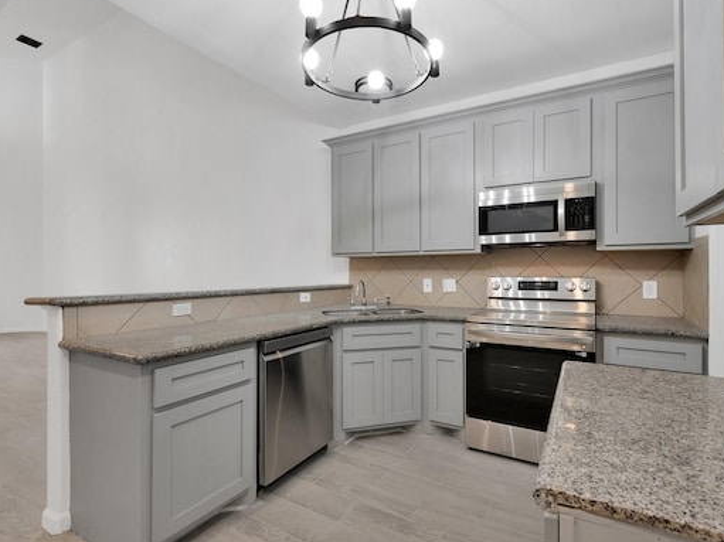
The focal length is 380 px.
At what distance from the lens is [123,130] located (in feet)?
17.2

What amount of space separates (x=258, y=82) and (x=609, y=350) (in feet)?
9.77

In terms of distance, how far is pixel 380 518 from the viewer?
188 centimetres

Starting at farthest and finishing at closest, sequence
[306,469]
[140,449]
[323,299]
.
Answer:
[323,299], [306,469], [140,449]

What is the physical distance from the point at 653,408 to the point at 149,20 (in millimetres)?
2876

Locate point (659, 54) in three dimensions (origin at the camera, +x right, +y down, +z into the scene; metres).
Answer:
(1.91, -1.39, 2.35)

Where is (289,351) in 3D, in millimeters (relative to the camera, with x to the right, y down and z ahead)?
(-403, 458, 2202)

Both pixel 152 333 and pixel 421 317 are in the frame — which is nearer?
pixel 152 333

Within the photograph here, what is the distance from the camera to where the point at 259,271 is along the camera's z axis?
13.2ft

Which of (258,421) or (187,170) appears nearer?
(258,421)

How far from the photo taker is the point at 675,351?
196 cm

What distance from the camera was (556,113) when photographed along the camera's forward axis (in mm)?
2511

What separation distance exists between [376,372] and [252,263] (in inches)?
78.4

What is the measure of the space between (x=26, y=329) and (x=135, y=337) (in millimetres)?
6434

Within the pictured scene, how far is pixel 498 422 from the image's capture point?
243 cm

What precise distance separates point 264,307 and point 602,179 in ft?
8.04

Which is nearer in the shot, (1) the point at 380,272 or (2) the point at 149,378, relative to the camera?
(2) the point at 149,378

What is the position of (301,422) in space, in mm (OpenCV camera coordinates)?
(-353, 896, 2293)

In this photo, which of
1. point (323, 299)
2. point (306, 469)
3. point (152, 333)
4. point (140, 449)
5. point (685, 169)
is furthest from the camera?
point (323, 299)

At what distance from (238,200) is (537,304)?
308cm

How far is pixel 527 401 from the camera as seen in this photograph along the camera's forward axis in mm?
2325

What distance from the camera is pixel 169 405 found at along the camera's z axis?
5.31ft

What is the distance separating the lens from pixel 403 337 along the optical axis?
9.00 ft
